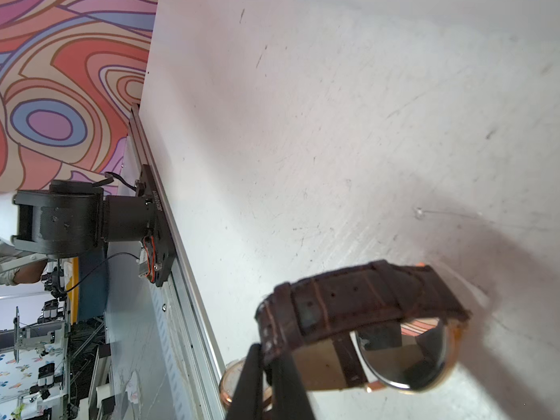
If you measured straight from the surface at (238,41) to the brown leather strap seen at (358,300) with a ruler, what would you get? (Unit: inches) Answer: 9.2
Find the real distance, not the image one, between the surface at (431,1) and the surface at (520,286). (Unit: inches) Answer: 4.2
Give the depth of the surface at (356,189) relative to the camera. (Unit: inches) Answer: 5.4
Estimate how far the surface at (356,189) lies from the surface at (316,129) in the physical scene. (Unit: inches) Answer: 1.8
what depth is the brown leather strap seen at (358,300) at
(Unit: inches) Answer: 3.4
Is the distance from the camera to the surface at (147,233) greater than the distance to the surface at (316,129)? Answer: yes
